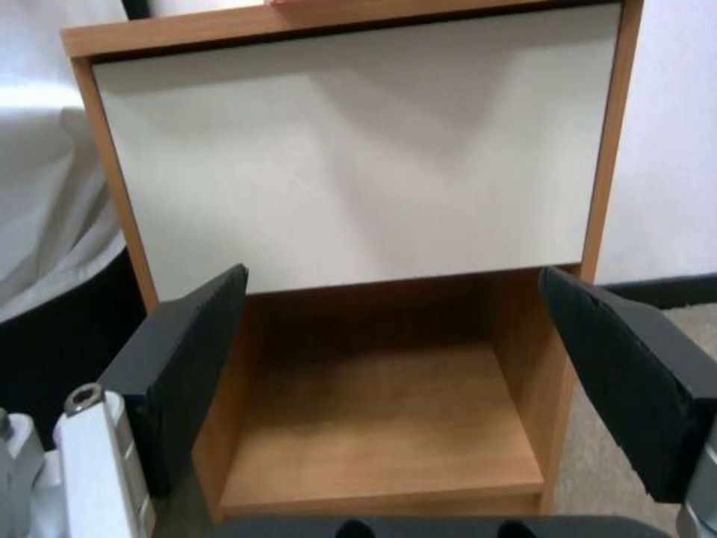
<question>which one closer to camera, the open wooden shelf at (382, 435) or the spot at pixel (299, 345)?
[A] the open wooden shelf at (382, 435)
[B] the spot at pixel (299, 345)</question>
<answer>A</answer>
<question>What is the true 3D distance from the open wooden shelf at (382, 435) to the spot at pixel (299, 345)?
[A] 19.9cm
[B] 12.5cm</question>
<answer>A</answer>
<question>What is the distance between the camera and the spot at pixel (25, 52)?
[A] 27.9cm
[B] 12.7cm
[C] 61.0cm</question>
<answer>A</answer>
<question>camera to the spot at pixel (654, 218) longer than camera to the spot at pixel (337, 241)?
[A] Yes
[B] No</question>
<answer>A</answer>
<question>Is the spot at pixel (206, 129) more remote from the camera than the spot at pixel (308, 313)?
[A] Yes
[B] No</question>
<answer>B</answer>
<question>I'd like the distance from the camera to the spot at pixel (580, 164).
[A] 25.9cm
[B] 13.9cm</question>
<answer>A</answer>
